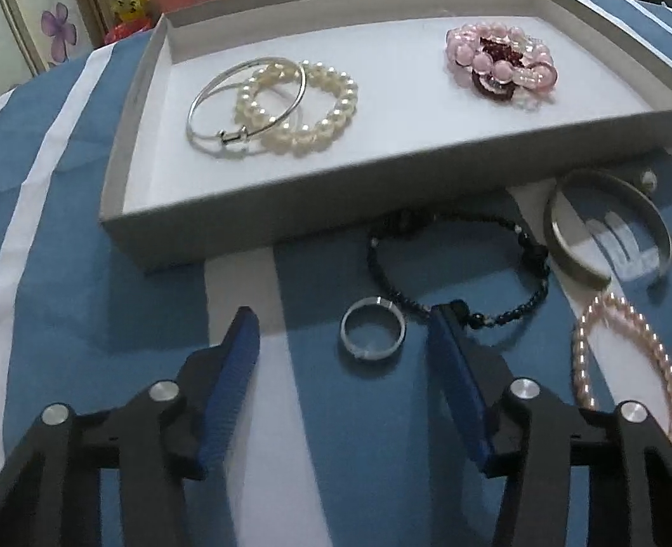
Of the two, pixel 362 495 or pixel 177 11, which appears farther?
pixel 177 11

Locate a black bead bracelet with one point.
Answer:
(467,263)

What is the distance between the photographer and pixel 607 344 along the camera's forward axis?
0.387 ft

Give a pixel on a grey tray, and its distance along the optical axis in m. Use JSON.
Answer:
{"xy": [283, 213], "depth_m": 0.133}

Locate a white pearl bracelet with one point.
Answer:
[309, 111]

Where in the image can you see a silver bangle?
(245, 105)

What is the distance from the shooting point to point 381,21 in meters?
0.246

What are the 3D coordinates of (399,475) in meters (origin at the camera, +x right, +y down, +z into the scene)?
(0.018, 0.061, 0.105)

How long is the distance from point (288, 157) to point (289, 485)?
135mm

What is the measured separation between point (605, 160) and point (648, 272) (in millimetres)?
62

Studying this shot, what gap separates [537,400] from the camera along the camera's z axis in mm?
73

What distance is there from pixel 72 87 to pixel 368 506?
1.138 ft

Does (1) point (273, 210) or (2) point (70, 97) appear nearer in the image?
(1) point (273, 210)

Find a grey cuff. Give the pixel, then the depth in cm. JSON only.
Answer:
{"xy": [607, 232], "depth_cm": 14.2}

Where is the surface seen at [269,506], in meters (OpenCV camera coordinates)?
(-0.020, 0.071, 0.102)

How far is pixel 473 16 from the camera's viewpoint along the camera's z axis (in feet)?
0.825

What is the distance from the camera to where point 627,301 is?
124mm

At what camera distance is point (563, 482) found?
0.176ft

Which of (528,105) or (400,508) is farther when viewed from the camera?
(528,105)

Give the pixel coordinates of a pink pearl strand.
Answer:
(632,359)

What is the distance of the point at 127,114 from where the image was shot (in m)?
0.154

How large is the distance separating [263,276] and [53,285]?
4.05 inches

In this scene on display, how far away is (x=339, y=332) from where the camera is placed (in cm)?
13.1
